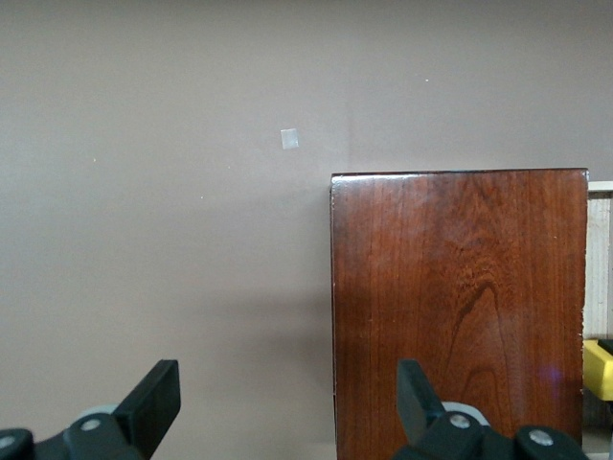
side offset from the fingertips to the box near (x=460, y=307): right 16.4 cm
the block near (x=599, y=370) distance along gripper axis: 24.6 cm
the box near (x=460, y=307) forward offset from the fingertips along the tool axis: 21.2 cm
side offset from the fingertips to the block near (x=599, y=370): right 33.9 cm
